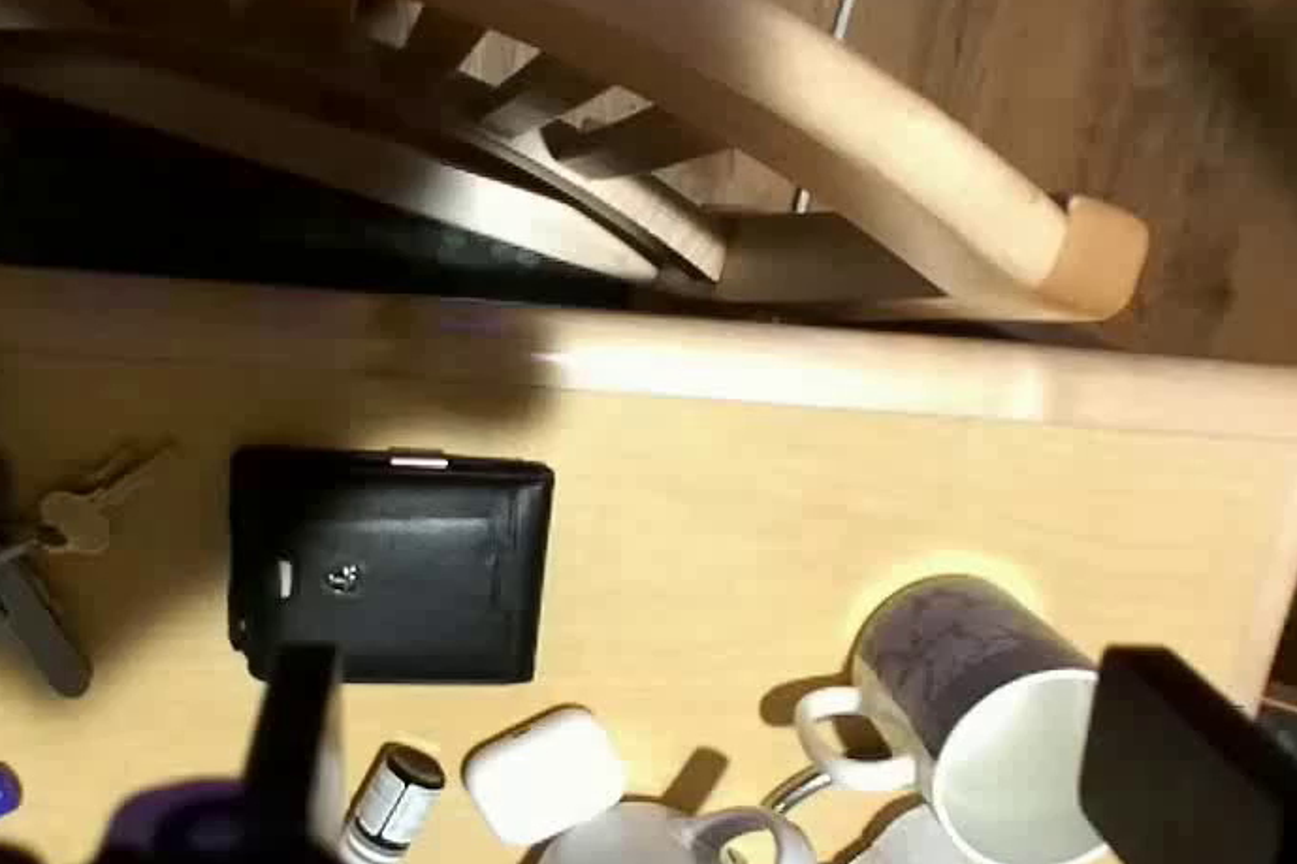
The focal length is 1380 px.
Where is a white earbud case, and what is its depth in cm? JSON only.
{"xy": [544, 778], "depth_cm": 54.1}
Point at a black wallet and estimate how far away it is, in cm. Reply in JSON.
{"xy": [390, 569], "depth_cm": 50.5}
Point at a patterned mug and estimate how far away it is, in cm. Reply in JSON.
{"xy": [959, 706], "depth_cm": 47.4}
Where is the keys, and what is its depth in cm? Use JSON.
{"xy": [74, 520], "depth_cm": 50.9}
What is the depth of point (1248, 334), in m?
1.475
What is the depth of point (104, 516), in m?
0.511
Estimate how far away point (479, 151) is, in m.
0.805
